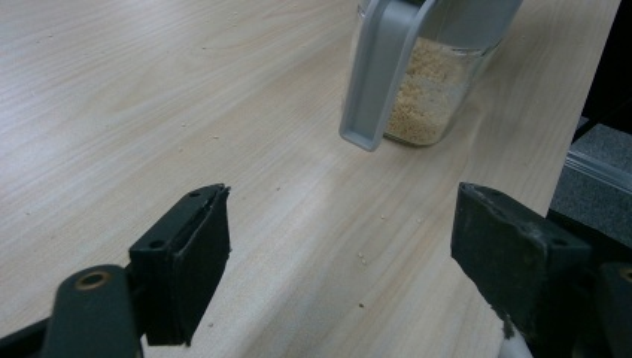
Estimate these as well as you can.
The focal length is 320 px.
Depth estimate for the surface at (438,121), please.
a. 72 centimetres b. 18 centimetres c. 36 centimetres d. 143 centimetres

b

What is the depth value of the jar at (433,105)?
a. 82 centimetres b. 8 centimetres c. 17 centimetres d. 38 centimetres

c

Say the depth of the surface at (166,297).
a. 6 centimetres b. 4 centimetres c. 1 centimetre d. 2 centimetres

a

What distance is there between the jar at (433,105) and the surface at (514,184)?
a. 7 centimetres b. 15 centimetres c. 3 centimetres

a

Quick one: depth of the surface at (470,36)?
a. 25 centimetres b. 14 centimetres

b

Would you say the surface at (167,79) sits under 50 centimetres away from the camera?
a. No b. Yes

b

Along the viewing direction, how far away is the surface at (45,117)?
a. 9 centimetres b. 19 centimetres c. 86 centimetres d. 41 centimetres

b

